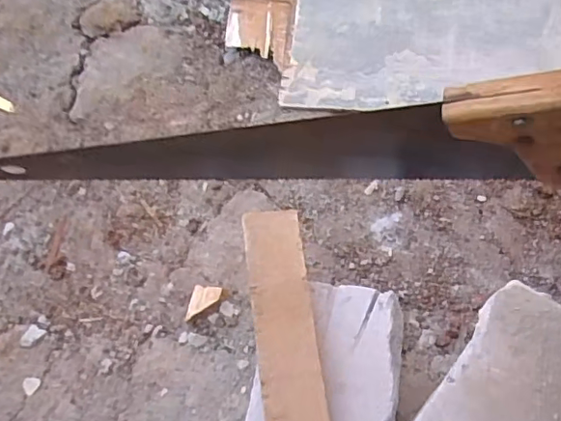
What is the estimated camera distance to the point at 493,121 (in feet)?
0.96

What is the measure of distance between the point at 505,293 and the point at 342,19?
1.455 feet

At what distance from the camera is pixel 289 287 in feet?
1.72

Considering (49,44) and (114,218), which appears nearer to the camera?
(114,218)

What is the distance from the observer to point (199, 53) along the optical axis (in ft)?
2.75

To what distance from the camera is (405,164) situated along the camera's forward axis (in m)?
0.39

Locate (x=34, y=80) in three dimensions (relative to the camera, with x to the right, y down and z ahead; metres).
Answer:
(-0.341, -0.186, 0.873)

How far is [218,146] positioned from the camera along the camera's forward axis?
390 mm

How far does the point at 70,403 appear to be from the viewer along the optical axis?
662 mm

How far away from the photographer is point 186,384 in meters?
0.63

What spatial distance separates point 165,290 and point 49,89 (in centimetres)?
36.7

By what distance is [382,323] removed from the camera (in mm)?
534

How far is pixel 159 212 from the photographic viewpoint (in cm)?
74.6

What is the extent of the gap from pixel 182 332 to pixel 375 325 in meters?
0.24

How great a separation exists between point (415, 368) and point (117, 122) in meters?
0.52

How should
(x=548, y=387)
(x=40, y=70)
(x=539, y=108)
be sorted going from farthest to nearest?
(x=40, y=70) → (x=548, y=387) → (x=539, y=108)

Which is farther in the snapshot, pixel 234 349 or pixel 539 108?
pixel 234 349

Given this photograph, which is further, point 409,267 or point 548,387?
point 409,267

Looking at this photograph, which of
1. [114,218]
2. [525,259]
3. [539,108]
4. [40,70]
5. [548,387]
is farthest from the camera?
[40,70]

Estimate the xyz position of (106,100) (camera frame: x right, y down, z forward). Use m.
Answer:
(-0.231, -0.151, 0.821)

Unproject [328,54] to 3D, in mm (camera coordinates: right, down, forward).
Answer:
(70, -216, 762)

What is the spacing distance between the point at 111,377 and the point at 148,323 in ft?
0.22

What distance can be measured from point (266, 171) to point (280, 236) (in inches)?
5.38
